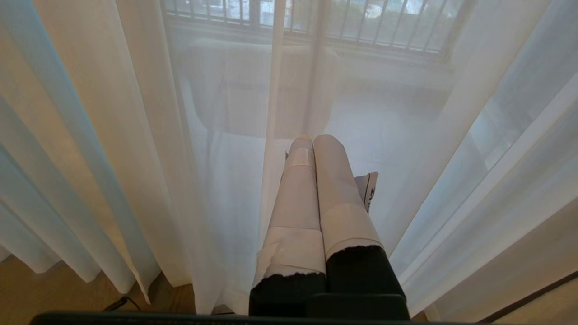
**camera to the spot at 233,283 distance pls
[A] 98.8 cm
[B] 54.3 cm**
A

